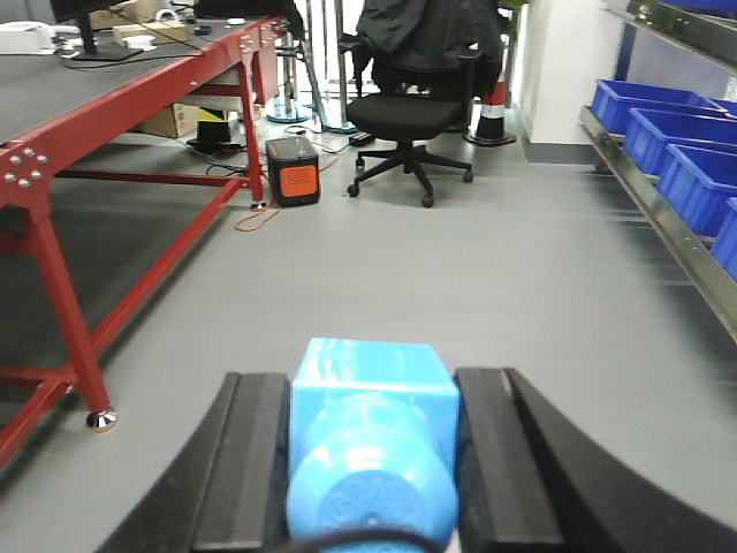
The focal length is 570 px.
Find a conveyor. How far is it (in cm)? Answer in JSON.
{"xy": [671, 221], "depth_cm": 179.4}
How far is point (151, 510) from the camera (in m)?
0.074
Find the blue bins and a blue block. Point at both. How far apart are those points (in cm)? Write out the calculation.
Blue bins: pixel (679, 151), depth ≈ 184.9 cm
Blue block: pixel (369, 462), depth ≈ 8.3 cm
Gap across the image ≈ 106.0 cm
Depth gap = 184.9 − 8.3 = 176.6 cm
Total distance = √(gap across the image² + depth gap²) = √(106.0² + 176.6²) = 206.0 cm
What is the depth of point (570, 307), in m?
1.993
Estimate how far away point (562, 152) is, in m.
3.094
